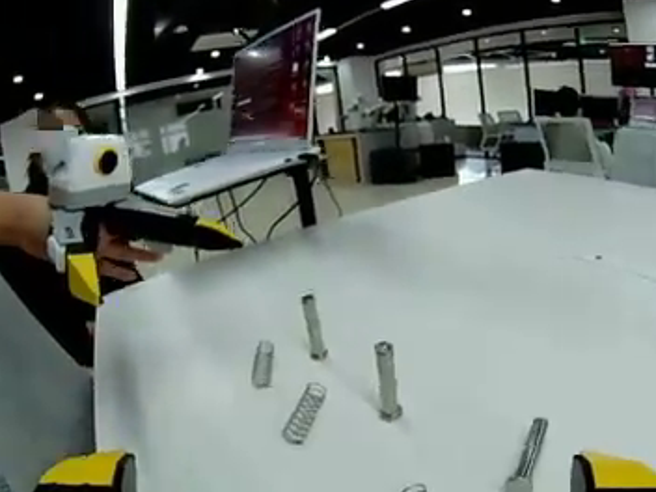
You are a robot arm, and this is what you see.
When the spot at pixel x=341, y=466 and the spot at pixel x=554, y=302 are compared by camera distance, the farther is the spot at pixel x=554, y=302.
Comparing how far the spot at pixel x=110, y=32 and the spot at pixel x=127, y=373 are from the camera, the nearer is the spot at pixel x=127, y=373.
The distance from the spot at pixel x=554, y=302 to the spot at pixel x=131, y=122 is 602.8 centimetres.
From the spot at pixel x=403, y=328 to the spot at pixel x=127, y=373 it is 28.3 centimetres.
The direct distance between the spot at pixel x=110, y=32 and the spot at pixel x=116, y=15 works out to 44.1 centimetres.
